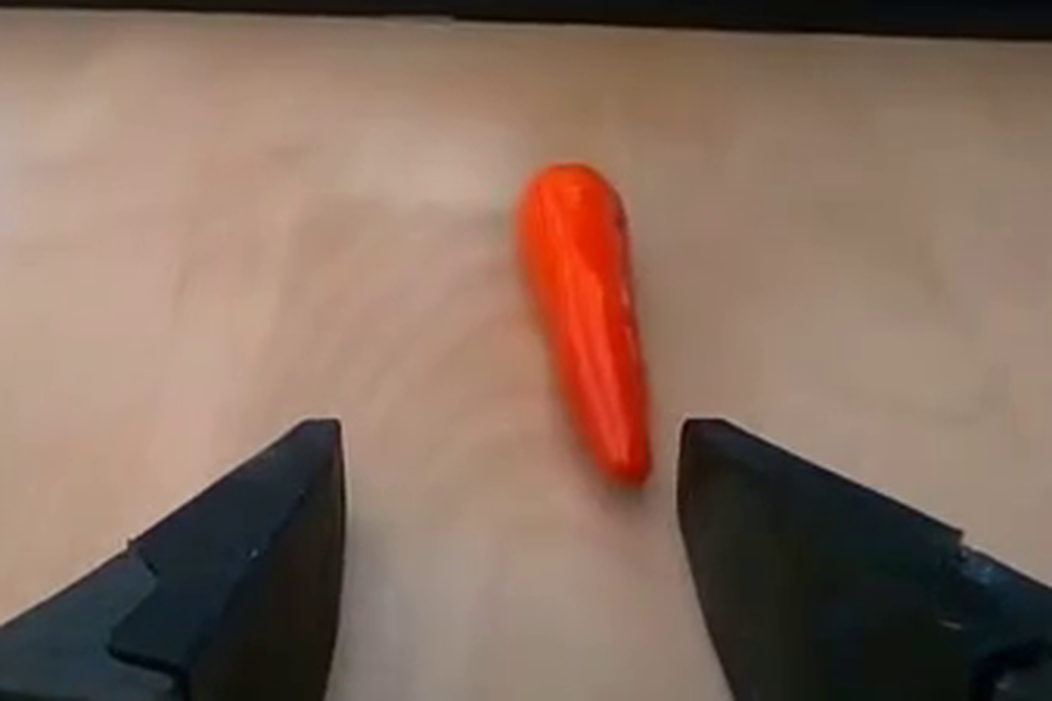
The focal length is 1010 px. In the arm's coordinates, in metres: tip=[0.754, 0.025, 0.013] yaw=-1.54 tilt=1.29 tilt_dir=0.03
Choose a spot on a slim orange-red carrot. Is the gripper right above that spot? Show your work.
Slim orange-red carrot: pixel (572, 206)
Going straight down, the gripper lands at: (512, 555)
Offset right in the image: about 0.011 m
Offset up in the image: about 0.045 m
Image right, in the arm's axes = (cos(yaw), sin(yaw)) = (cos(-1.54), sin(-1.54)) = (0.031, -1.000)
Image up, in the arm's axes = (-sin(yaw), cos(yaw)) = (1.000, 0.031)
Move = offset right * image right + offset up * image up = 0.011 * (0.031, -1.000) + 0.045 * (1.000, 0.031) = (0.045, -0.010) m
Goal = tip + move = (0.754, 0.025) + (0.045, -0.010) = (0.799, 0.015) m
Length of the move = sqrt(0.045^2 + (-0.010)^2) = 0.046 m
Lined up (within 0.02 m)? 0.046 >= 0.02, so no
